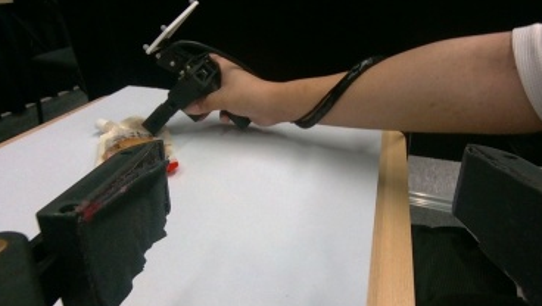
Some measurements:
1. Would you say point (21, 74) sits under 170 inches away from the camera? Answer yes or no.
yes
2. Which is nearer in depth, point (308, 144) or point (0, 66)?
point (308, 144)
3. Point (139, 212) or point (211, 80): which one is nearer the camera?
point (139, 212)
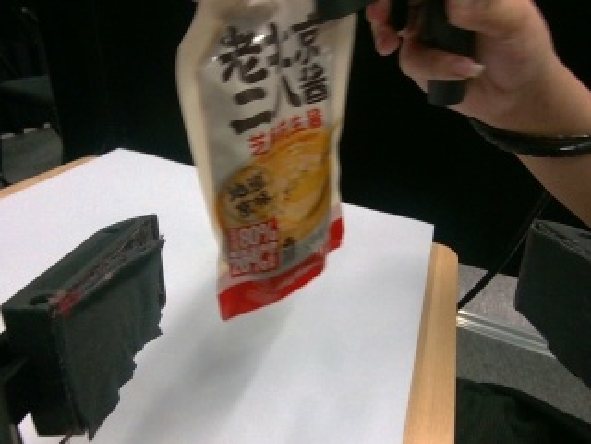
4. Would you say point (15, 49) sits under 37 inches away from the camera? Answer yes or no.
no
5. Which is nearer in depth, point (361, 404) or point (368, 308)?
point (361, 404)
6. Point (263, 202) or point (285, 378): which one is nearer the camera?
point (263, 202)
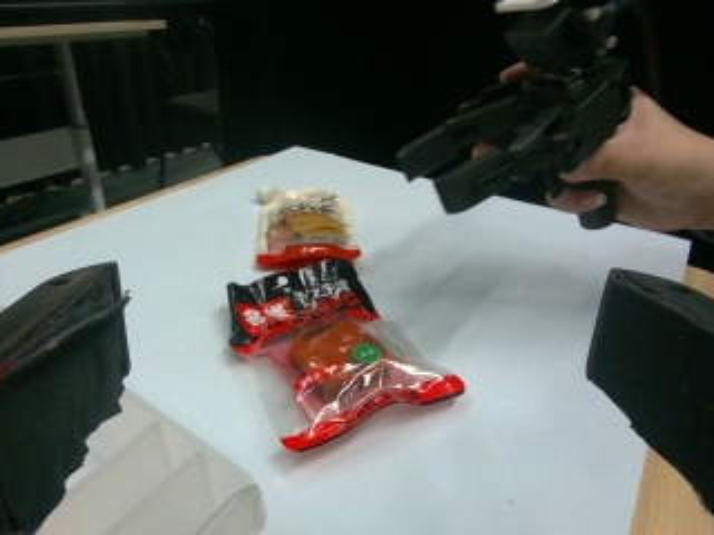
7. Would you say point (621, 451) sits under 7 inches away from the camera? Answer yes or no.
no
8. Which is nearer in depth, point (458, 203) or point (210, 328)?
point (458, 203)
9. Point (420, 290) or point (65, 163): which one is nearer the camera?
point (420, 290)
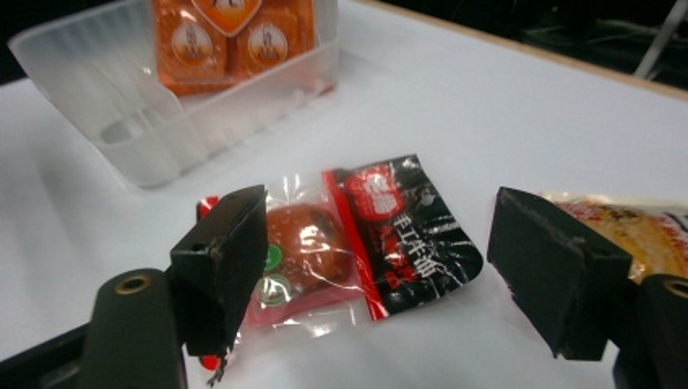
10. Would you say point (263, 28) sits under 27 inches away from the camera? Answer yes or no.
yes
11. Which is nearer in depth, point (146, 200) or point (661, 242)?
point (661, 242)
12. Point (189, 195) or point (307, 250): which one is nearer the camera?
point (307, 250)
